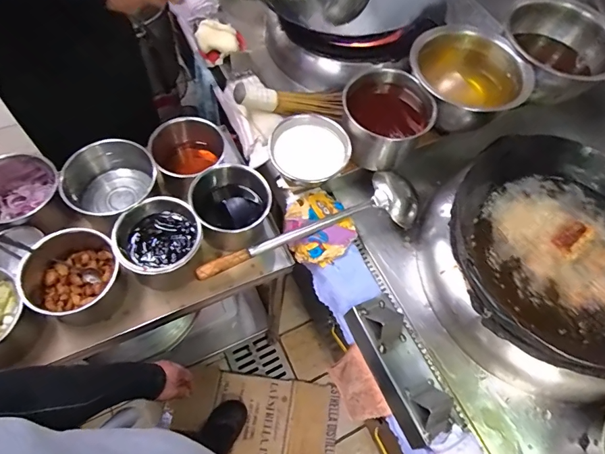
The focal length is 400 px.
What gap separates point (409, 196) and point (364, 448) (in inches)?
36.72

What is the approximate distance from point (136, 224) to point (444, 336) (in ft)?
2.15

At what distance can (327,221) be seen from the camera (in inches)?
32.03

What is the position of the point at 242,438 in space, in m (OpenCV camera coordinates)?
(-0.200, 0.708, 1.324)

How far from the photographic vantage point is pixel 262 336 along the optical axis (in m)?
1.49

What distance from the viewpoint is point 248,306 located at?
4.353 ft

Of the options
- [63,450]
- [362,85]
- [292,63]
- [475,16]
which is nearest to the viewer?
[63,450]

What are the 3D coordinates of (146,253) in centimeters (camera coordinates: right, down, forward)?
(-29.1, 5.0, 73.6)

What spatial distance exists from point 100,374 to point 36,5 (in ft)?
2.58

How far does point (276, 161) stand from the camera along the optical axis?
33.55 inches

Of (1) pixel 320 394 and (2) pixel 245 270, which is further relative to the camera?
(1) pixel 320 394

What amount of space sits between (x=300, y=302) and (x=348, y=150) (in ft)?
3.05

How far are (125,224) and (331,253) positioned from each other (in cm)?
40.1

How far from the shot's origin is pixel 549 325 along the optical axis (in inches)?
26.23

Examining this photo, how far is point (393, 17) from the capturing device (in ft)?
3.38

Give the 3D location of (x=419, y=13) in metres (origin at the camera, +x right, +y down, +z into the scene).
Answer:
(0.309, -0.564, 1.045)

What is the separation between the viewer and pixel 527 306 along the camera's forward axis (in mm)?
678

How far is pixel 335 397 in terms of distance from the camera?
4.566 feet

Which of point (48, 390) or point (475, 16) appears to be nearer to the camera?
point (48, 390)

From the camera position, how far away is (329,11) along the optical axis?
30.82 inches

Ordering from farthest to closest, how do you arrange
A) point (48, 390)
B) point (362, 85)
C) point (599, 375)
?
point (362, 85) > point (599, 375) > point (48, 390)

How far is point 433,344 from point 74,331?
69.9cm
